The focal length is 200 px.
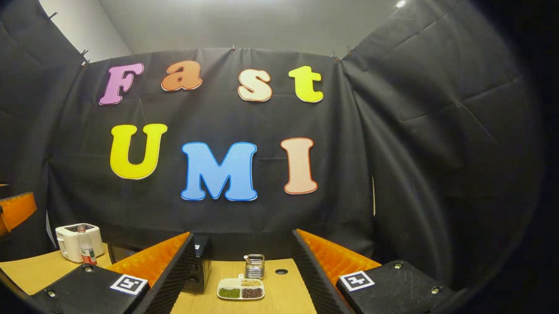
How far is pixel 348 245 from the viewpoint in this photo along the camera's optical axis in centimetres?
84.2

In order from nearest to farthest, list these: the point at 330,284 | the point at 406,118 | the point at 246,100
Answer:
1. the point at 330,284
2. the point at 406,118
3. the point at 246,100

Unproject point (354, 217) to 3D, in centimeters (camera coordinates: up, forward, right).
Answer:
(-32.3, 85.9, 37.3)

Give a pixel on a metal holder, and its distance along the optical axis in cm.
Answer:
(254, 265), 61.1 cm

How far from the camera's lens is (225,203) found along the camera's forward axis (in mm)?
768

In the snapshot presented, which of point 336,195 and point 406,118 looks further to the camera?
point 336,195

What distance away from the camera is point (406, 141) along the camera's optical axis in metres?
0.726

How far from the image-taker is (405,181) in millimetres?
717

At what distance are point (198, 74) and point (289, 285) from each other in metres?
1.138

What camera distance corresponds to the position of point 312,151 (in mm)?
898

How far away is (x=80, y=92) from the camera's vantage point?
0.638 metres

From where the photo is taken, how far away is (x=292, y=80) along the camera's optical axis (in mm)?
971

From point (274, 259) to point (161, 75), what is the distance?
1.194 m

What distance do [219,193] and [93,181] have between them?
0.649 meters

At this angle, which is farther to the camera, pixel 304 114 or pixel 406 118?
pixel 304 114

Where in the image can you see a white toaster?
[72, 242]

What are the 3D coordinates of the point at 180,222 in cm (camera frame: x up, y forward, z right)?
(-32.1, 70.3, -39.7)

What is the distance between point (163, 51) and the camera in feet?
2.815

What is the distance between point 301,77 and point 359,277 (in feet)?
3.510
